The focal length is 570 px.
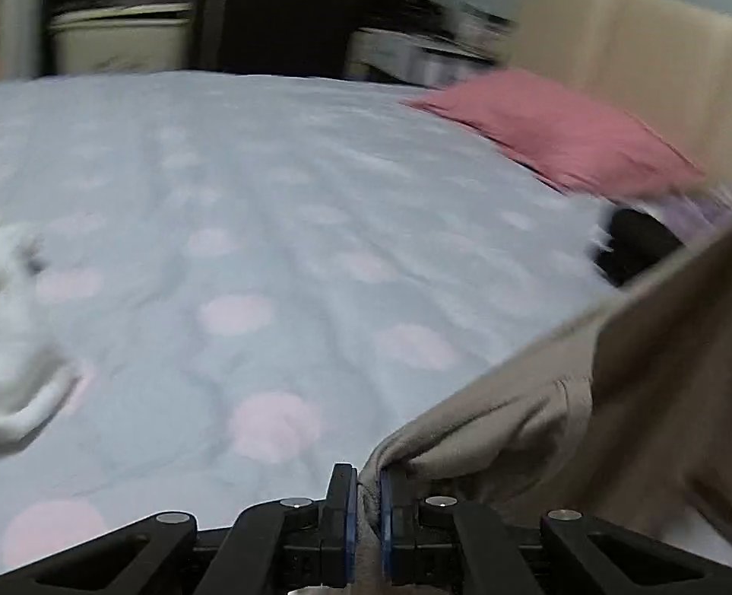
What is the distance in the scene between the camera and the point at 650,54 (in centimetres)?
134.5

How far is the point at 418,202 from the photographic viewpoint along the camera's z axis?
88.0 centimetres

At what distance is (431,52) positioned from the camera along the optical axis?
75.12 inches

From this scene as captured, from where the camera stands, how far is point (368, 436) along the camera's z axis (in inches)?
16.82

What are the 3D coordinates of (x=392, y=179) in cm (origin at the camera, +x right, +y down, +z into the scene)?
(4.5, -20.1, 95.2)

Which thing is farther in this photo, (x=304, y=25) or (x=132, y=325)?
(x=304, y=25)

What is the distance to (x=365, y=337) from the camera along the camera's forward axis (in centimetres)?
53.9

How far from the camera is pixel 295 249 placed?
669mm

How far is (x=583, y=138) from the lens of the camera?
1.160 m

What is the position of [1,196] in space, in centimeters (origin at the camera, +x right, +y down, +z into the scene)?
(-51.3, -15.2, 67.4)

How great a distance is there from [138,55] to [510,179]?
1.926 metres

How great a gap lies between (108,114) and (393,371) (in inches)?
35.27

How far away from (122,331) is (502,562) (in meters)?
0.467

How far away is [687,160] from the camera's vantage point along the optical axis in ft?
3.890

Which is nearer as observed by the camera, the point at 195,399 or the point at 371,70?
the point at 195,399

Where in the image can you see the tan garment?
(673, 383)

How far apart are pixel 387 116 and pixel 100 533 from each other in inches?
47.90

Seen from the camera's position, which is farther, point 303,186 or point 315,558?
point 303,186
